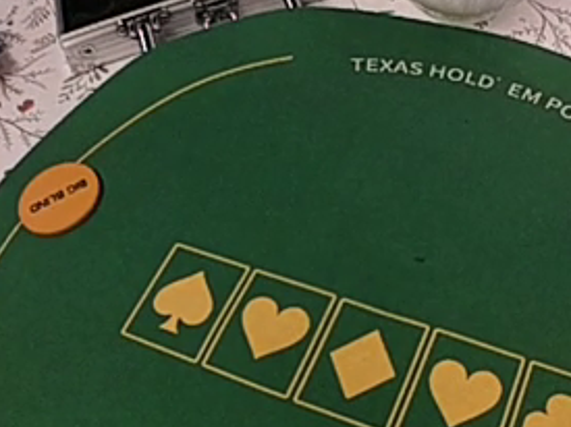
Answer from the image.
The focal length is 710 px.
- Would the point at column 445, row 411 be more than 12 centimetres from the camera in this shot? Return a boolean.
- true
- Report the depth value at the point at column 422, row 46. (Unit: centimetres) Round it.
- 43 centimetres
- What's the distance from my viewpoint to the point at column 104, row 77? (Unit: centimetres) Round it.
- 45 centimetres
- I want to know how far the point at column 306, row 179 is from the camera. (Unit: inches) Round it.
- 15 inches
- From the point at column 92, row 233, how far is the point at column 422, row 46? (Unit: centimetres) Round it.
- 22 centimetres
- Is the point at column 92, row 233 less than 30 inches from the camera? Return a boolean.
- true
